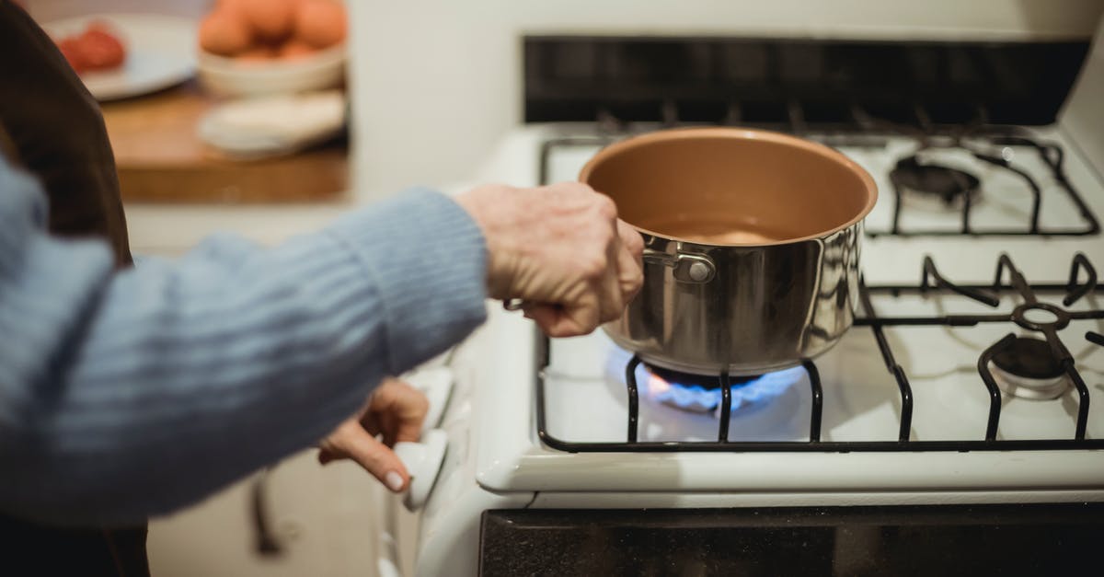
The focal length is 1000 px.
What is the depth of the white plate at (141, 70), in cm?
136.0
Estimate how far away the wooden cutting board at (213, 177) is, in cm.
110.5
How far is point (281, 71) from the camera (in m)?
1.228
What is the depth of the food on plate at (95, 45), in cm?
124.2
